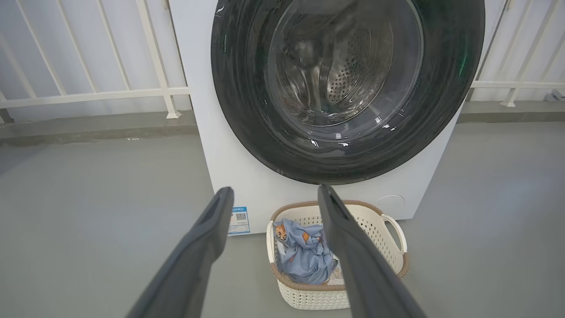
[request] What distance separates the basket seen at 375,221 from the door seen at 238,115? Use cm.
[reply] 41.6 cm.
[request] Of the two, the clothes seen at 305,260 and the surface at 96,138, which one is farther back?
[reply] The surface at 96,138.
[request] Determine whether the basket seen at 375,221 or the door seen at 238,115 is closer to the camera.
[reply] The door.
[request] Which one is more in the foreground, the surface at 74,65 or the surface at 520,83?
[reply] The surface at 74,65.
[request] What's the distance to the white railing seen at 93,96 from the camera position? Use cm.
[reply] 108.8 cm.
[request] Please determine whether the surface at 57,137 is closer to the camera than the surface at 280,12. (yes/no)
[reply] No.
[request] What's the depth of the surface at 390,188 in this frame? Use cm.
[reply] 58.3 cm.
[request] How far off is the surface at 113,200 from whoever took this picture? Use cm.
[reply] 77.6 cm.
